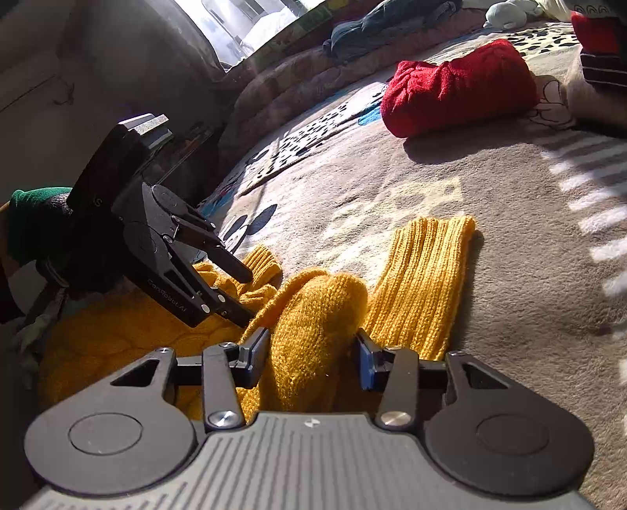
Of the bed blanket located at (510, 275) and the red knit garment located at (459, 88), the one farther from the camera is the red knit garment.
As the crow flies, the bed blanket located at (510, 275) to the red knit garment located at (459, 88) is 22cm.
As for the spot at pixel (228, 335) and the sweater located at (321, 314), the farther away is the spot at pixel (228, 335).
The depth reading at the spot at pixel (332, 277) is 14cm.
